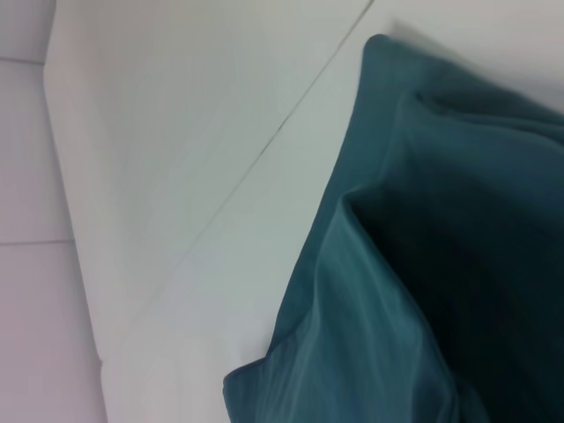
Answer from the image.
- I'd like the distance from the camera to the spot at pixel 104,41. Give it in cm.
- 73.4 cm.
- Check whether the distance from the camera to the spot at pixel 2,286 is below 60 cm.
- No.
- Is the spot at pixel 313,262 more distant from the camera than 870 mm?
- No.
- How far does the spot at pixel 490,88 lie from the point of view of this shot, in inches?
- 9.8 in.
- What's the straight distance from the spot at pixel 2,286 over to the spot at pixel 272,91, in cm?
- 65.8 cm.
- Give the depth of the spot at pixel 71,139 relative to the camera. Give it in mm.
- 903 mm.
